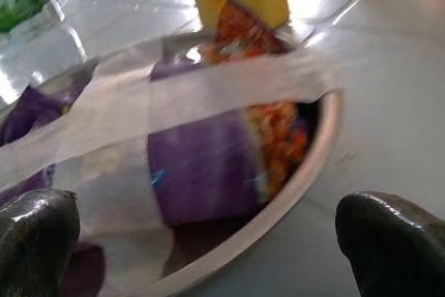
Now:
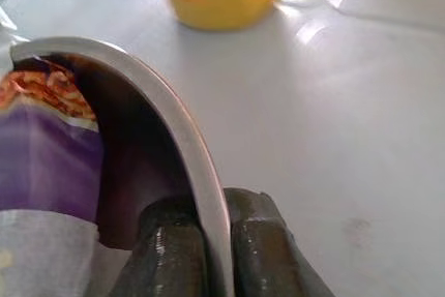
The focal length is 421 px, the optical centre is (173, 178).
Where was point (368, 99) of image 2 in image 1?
[362, 83]
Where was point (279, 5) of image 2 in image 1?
[291, 20]
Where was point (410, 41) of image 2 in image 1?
[397, 44]
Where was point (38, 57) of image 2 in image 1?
moved
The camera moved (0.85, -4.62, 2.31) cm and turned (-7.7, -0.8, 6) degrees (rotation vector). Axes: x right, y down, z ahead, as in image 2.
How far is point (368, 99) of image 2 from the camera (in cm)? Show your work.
Match in image 1: (362, 83)
Lens distortion: small
With the camera's turn undone = (362, 83) rotated by (7.7, 0.8, -6) degrees = (363, 0)
Shift in y = 0 - 99 = -99 px
Pixels from centre = 0 - 178 = -178 px
Depth = (focal length × move down - pixels from centre × move ahead) / shift = (421 × (-4.62) - (-178) × 2.31) / (-99) = (-1945.02 - (-411.18)) / (-99) = -1533.84 / (-99) = 15.5 cm
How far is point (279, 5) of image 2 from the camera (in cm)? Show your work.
Match in image 1: (291, 20)
Lens distortion: small
With the camera's turn undone = (291, 20) rotated by (7.7, 0.8, -6) degrees = (284, -62)
Shift in y = -62 - 5 = -67 px
Pixels from centre = -62 - 178 = -240 px
Depth = (focal length × move down - pixels from centre × move ahead) / shift = (421 × (-4.62) - (-240) × 2.31) / (-67) = (-1945.02 - (-554.4)) / (-67) = -1390.62 / (-67) = 20.8 cm
